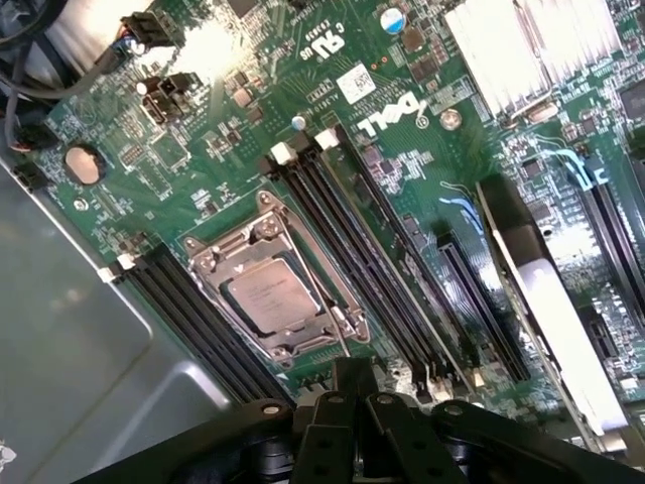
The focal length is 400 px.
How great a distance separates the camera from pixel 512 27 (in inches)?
5.42

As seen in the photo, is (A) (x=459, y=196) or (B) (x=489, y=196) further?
(A) (x=459, y=196)

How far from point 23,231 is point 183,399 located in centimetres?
13.9

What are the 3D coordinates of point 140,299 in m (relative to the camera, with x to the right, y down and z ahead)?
(-0.118, 0.035, 0.256)

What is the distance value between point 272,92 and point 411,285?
0.12 meters

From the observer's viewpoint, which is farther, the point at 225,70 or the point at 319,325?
the point at 319,325

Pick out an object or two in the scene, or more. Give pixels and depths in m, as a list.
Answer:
- cpu [273,299]: 0.221 m
- motherboard [202,152]: 0.198 m

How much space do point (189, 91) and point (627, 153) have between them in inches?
7.43

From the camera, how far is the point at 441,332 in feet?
0.69

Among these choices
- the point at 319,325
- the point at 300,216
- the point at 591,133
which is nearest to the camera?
the point at 591,133

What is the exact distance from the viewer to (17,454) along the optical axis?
0.577ft

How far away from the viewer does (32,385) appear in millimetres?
191

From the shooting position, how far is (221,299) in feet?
0.78

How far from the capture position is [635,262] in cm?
16.4

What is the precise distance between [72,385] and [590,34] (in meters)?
0.28

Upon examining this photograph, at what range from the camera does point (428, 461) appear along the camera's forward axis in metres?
0.07

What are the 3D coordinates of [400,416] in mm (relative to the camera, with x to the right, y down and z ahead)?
(19, 41, 94)

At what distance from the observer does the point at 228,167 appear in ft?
0.65
